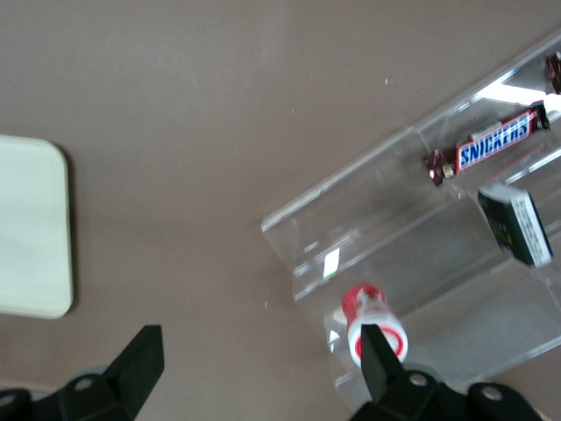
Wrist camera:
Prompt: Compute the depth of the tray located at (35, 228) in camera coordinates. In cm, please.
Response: I'd say 48.6cm.

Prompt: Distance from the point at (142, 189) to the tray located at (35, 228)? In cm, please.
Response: Somewhere around 17.5cm.

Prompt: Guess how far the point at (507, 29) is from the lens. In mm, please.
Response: Approximately 402mm.

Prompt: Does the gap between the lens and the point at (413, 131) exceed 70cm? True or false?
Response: False

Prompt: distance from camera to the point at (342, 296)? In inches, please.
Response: Close to 19.3in.

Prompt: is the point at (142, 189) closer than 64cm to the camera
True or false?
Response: True

